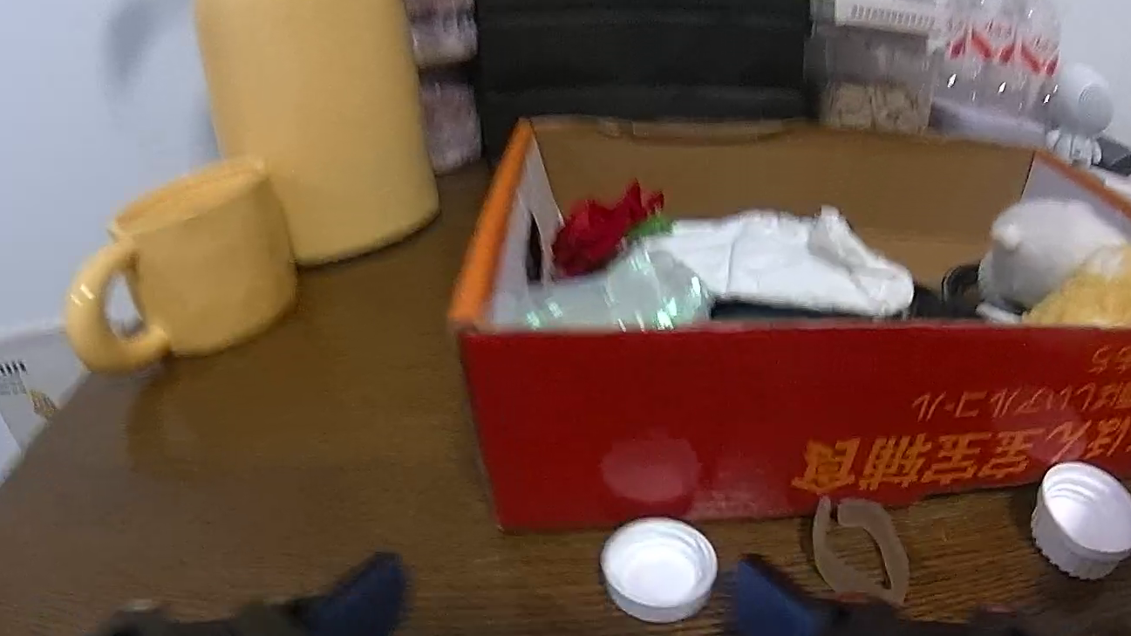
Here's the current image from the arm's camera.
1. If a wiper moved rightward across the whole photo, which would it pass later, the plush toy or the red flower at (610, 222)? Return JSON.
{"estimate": "the plush toy"}
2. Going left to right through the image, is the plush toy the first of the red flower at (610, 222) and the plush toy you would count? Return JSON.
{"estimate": "no"}
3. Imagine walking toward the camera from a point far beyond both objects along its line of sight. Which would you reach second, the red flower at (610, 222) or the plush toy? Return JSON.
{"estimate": "the plush toy"}
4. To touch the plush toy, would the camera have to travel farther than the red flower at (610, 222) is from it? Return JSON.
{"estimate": "no"}
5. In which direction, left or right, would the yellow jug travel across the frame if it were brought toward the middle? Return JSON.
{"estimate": "right"}
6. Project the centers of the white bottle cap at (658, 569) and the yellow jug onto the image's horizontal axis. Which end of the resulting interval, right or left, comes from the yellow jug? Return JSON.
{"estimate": "left"}
